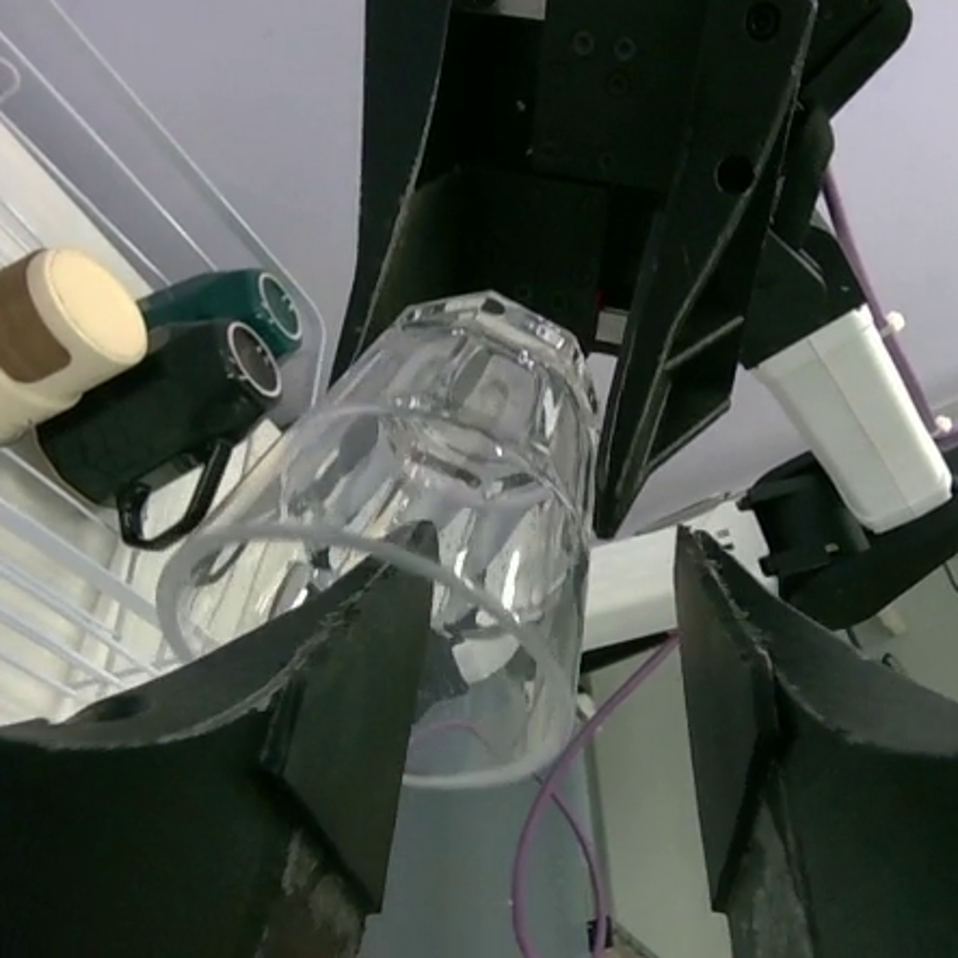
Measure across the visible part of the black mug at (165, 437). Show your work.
True size ≈ 12.6 cm
Opposite edges: (91, 498), (270, 351)
Apparent size = √((270 − 91)² + (498 − 351)²) = 232 px
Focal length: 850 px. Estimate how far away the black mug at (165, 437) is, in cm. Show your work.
Depth = focal length × true size ÷ apparent size = 850 × 12.6 ÷ 232 = 46.2 cm
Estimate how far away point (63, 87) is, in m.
0.596
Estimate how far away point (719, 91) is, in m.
0.178
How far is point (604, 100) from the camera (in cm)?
19.7
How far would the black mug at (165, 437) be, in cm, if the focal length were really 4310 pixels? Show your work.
Depth = focal length × true size ÷ apparent size = 4310 × 12.6 ÷ 232 = 234.1 cm
